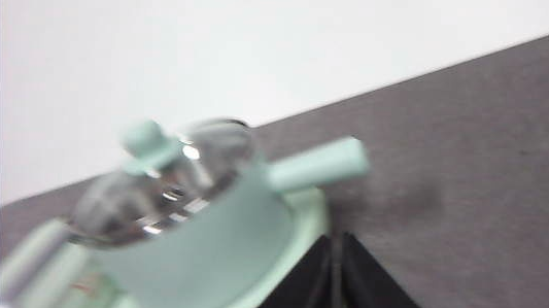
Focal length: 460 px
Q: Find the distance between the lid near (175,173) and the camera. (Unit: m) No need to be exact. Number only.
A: 0.37
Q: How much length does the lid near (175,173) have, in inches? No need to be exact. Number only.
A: 6
